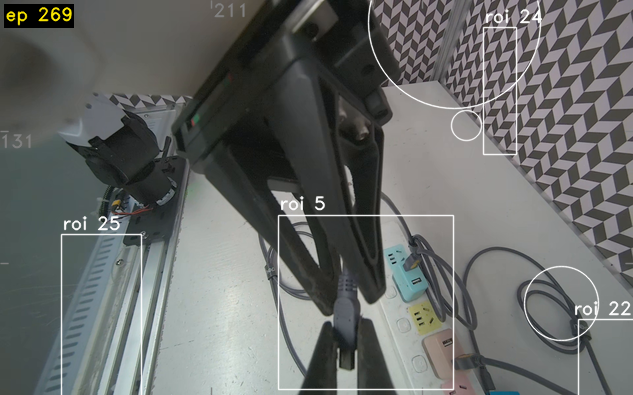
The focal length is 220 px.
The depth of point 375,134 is 4.7 inches.
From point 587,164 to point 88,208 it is 35.4 inches.
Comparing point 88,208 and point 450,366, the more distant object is point 88,208.
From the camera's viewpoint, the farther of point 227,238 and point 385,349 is point 227,238.
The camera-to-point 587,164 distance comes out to 14.8 inches.
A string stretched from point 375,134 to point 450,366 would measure 11.4 inches.
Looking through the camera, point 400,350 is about 11.0 inches away.
